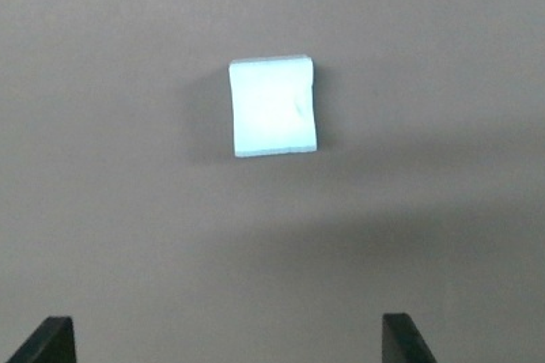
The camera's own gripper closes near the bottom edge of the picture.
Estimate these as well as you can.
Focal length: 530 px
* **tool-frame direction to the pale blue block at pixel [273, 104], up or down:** Up.
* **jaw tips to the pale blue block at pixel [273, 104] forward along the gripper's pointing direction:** 20.2 cm.
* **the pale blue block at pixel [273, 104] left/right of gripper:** Right.
